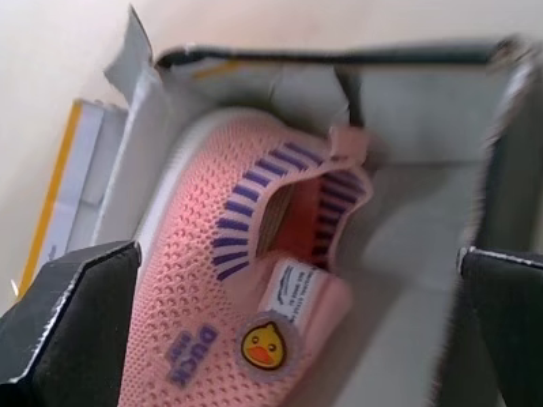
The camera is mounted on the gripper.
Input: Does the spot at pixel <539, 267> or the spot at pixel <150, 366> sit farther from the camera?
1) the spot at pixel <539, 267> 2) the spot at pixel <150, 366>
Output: 2) the spot at pixel <150, 366>
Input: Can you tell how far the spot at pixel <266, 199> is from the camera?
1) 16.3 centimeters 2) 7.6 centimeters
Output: 1) 16.3 centimeters
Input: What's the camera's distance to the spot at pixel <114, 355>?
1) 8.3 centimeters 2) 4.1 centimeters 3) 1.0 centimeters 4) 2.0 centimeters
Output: 1) 8.3 centimeters
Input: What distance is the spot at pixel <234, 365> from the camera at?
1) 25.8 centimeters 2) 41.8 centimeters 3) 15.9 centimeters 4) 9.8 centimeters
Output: 3) 15.9 centimeters
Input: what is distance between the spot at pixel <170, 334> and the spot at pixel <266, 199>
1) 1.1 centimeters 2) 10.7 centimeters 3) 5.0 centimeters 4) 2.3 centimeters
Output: 3) 5.0 centimeters
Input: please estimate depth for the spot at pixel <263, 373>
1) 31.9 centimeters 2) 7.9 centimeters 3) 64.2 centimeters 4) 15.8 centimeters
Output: 4) 15.8 centimeters
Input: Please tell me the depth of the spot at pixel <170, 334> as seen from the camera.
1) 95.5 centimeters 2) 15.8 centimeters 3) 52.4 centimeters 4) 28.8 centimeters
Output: 2) 15.8 centimeters
